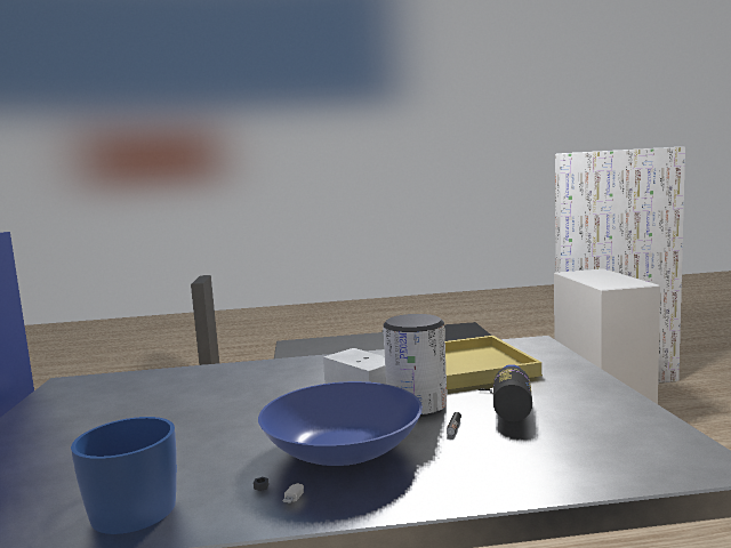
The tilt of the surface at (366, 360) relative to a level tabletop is 0 degrees.
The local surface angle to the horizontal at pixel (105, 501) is 84 degrees.
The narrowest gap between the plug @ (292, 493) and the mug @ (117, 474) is 98 millimetres.
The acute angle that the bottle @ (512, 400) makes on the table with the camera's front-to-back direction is 14 degrees.
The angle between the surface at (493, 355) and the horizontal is 1 degree.
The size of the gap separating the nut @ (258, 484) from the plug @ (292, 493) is 25 millimetres.
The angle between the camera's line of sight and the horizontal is 9 degrees.
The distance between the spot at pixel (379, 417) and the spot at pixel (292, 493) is 169 millimetres.
